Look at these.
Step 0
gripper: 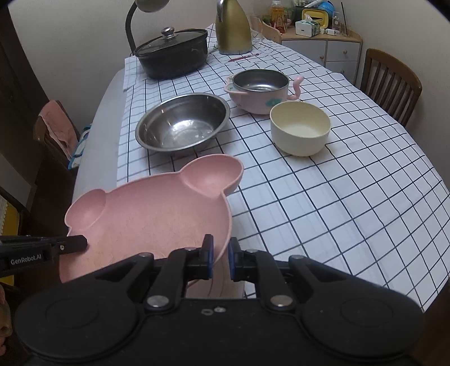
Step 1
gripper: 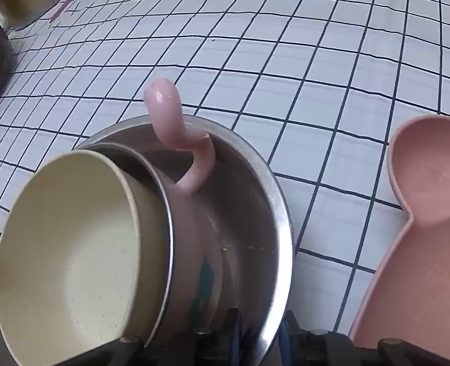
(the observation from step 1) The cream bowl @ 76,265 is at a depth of seventeen centimetres.
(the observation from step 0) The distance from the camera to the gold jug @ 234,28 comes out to sixty centimetres.
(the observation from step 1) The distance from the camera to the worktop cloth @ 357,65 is twenty-six centimetres.
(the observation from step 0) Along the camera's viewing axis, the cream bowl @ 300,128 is thirty-eight centimetres out.
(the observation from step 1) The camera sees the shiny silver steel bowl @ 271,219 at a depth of fourteen centimetres.
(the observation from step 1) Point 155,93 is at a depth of fifteen centimetres.
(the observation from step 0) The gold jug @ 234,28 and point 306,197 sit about sixty-eight centimetres from each other.
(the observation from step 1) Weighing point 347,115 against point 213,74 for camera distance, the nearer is point 347,115.
